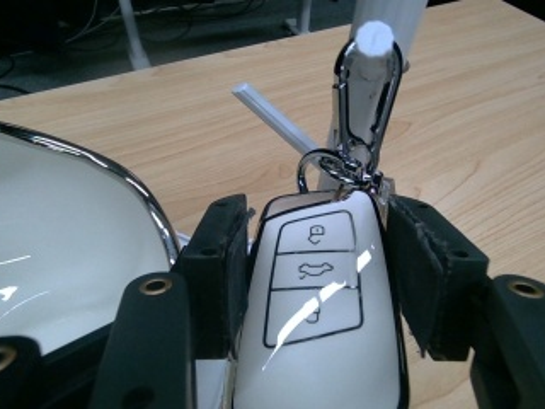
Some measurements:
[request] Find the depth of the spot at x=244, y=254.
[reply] 3.7 inches
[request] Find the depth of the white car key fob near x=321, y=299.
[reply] 3.4 inches
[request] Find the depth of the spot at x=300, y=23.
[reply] 68.2 inches
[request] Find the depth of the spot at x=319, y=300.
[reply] 3.4 inches
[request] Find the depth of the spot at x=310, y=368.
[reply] 3.0 inches
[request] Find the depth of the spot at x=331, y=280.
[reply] 3.5 inches
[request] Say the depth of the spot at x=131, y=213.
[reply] 6.2 inches
